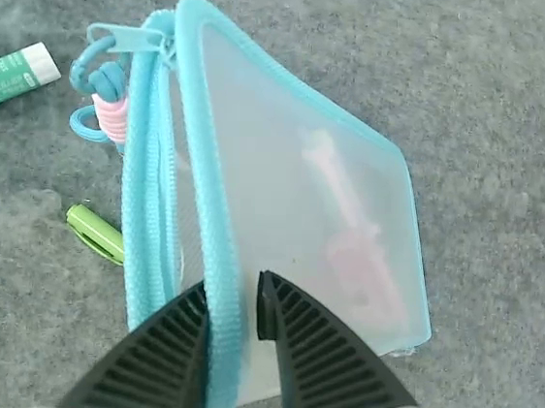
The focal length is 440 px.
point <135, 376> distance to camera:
3 in.
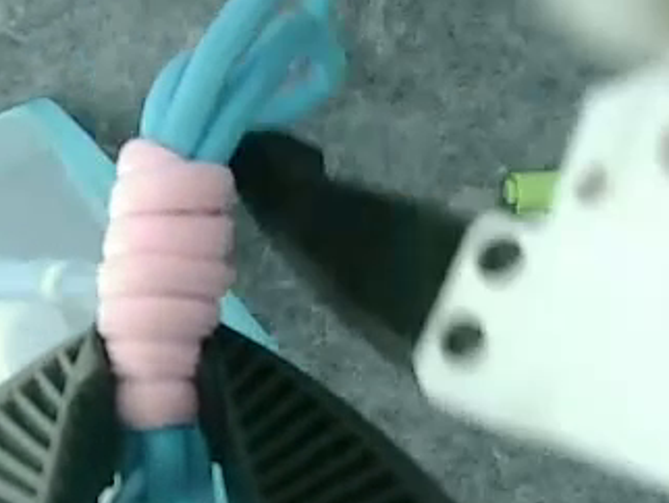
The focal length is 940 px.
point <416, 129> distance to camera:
12 in.
